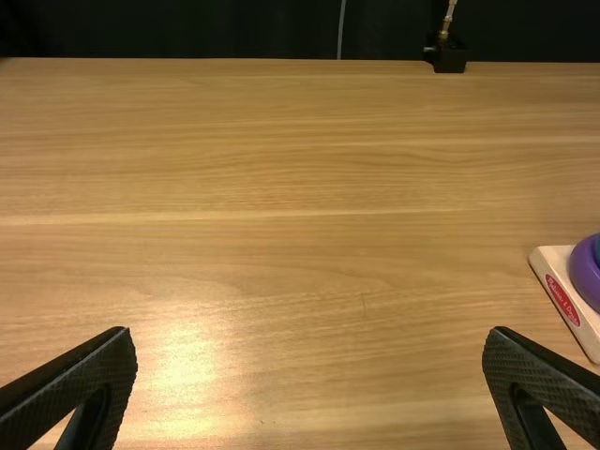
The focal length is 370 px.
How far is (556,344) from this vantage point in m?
0.229

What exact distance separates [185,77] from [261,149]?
0.212 metres

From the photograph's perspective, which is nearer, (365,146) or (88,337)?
(88,337)

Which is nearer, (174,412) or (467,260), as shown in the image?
(174,412)

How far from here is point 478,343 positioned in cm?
22.8

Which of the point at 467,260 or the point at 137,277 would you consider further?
the point at 467,260

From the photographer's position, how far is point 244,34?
54.9cm

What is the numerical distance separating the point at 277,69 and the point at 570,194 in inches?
15.63

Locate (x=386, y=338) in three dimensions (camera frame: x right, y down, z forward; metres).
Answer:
(0.052, 0.072, 0.228)

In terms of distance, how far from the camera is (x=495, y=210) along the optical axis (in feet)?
1.056

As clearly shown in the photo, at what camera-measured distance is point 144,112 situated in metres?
0.428

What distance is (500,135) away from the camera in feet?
1.369

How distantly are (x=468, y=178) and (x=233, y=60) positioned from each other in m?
0.387

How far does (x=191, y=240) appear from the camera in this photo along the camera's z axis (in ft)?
0.929

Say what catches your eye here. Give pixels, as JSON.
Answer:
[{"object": "dark blue ring", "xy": [597, 249]}]

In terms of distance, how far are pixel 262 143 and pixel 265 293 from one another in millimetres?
190

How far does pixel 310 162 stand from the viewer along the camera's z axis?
36.5 cm

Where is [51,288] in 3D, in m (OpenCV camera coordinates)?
(-0.171, 0.044, 0.246)
